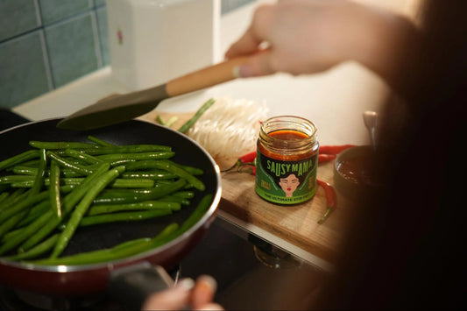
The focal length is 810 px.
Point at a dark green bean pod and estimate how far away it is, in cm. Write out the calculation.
Pixel: (113, 251)
Opposite edges: (32, 262), (176, 230)
Span in the image = sqrt((176 - 32)**2 + (262 - 230)**2) = 148 px
Actual span ~ 13.4 cm
Depth = focal length * actual span / span in the image = 810 * 13.4 / 148 = 73.3 cm
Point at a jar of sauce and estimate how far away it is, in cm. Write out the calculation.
Pixel: (286, 160)
Opposite edges: (285, 204), (289, 116)
Span in the image = sqrt((289 - 285)**2 + (204 - 116)**2) = 88 px
Actual span ~ 9.6 cm
Depth = focal length * actual span / span in the image = 810 * 9.6 / 88 = 88.4 cm
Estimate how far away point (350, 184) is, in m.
0.886
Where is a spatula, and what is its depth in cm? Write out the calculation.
Pixel: (148, 97)
Opposite edges: (59, 127), (246, 60)
Span in the image = sqrt((246 - 59)**2 + (127 - 60)**2) = 199 px
Actual span ~ 19.9 cm
Depth = focal length * actual span / span in the image = 810 * 19.9 / 199 = 81.0 cm
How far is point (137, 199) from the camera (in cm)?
80.8
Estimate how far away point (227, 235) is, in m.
0.856
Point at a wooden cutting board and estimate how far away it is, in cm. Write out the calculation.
Pixel: (283, 215)
Opposite edges: (141, 117), (341, 240)
Span in the image = sqrt((341 - 141)**2 + (240 - 117)**2) = 235 px
Actual span ~ 25.3 cm
Depth = focal length * actual span / span in the image = 810 * 25.3 / 235 = 87.2 cm
